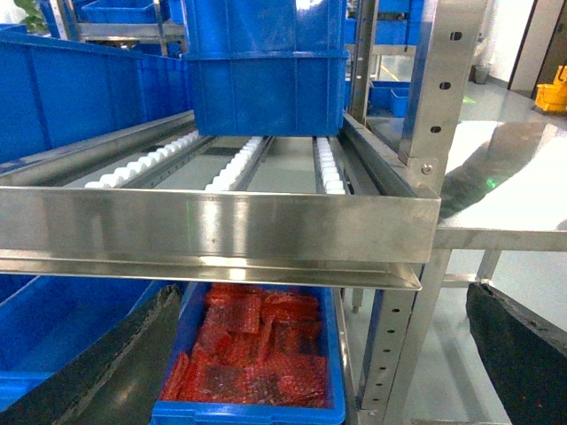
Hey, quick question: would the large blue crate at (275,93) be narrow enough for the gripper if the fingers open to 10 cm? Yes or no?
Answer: no
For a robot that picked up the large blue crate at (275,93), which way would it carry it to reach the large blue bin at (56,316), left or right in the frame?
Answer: left
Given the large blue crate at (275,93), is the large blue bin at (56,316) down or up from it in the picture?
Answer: down
